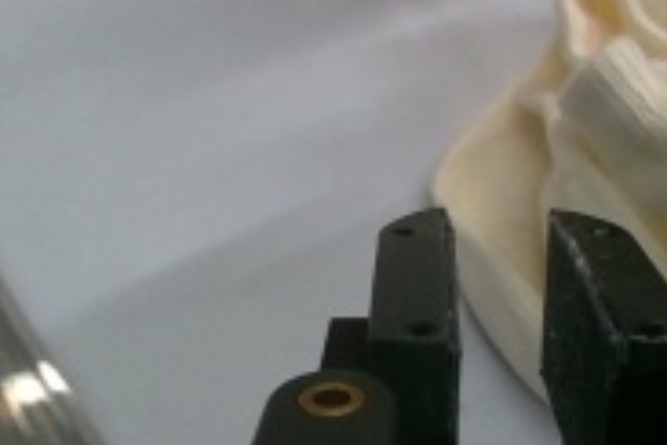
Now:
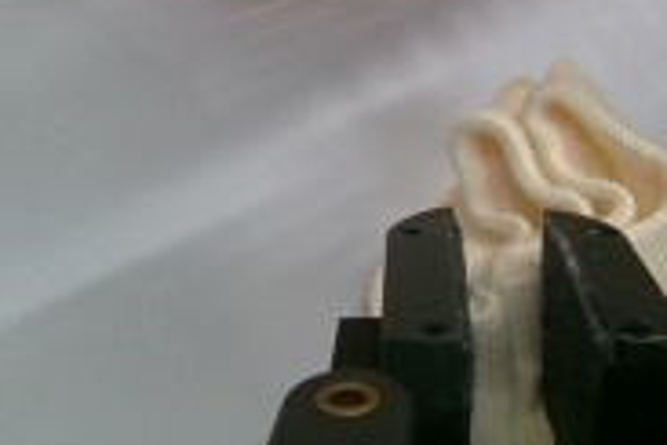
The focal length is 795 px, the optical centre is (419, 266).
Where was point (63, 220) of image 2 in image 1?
[185, 86]
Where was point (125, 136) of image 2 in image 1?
[234, 25]
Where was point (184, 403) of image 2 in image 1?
[289, 239]
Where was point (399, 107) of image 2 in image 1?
[467, 19]
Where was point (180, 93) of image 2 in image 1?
out of view
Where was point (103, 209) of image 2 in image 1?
[218, 81]
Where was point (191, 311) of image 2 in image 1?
[293, 167]
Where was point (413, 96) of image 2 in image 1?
[479, 11]
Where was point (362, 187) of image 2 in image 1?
[437, 81]
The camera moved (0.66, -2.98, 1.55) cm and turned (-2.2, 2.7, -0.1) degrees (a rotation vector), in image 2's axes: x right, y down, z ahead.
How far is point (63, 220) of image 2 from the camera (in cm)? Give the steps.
In image 1: (185, 86)
Lens distortion: small
Corrected for the turn = (185, 86) rotated by (2.2, -2.7, 0.1) degrees = (142, 50)
Parallax in y = 50 − 220 = -170 px
Pixels from centre = 50 − 266 = -216 px
Depth = (focal length × move down − pixels from centre × move ahead) ÷ parallax = (795 × (-2.98) − (-216) × 1.55) ÷ (-170) = (-2369.1 − (-334.8)) ÷ (-170) = -2034.3 ÷ (-170) = 12.0 cm
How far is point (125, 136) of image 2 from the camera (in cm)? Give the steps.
In image 1: (234, 25)
Lens distortion: small
Corrected for the turn = (234, 25) rotated by (2.2, -2.7, 0.1) degrees = (192, -12)
Parallax in y = -12 − 136 = -148 px
Pixels from centre = -12 − 266 = -278 px
Depth = (focal length × move down − pixels from centre × move ahead) ÷ parallax = (795 × (-2.98) − (-278) × 1.55) ÷ (-148) = (-2369.1 − (-430.9)) ÷ (-148) = -1938.2 ÷ (-148) = 13.1 cm
